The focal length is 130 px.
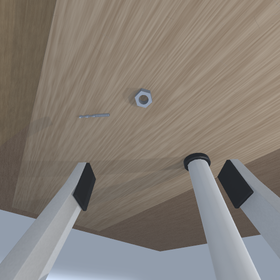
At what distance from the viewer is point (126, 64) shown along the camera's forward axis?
28.9cm

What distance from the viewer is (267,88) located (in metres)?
0.302

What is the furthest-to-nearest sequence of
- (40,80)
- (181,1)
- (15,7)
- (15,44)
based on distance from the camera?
(15,44) > (15,7) > (40,80) > (181,1)

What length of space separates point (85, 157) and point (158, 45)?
0.435 m

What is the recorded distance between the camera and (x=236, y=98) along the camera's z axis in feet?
1.053

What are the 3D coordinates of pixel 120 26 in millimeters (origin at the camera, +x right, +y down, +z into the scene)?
(-38, -218, 249)

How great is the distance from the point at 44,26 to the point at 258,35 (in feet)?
3.511

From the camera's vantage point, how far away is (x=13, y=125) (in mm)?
1081

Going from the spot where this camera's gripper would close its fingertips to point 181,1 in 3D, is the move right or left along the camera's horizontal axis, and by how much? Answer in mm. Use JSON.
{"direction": "right", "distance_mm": 59}

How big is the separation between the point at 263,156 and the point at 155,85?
1817 millimetres

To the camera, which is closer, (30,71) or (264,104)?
(264,104)

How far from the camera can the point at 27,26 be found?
26.39 inches

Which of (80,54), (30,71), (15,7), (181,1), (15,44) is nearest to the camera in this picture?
(181,1)

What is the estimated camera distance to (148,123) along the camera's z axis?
385mm

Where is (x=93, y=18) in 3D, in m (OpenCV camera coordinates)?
(-0.087, -0.229, 0.243)

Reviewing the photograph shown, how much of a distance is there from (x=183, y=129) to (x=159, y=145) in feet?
0.314

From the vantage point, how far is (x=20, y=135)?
1.505 m

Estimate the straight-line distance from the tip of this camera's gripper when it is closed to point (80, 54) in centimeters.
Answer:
31.6

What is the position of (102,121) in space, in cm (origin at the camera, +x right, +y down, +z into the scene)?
(-11.4, -5.5, 39.2)

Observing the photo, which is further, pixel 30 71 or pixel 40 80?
pixel 30 71

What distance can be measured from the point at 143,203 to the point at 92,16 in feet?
2.520

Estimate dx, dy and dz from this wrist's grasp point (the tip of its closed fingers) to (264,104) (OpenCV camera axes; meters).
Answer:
(0.303, -0.111, 0.236)

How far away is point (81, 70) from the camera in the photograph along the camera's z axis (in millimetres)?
303

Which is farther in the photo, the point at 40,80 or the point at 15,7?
the point at 15,7

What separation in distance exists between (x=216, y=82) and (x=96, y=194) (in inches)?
27.92

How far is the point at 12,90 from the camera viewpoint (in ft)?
2.743
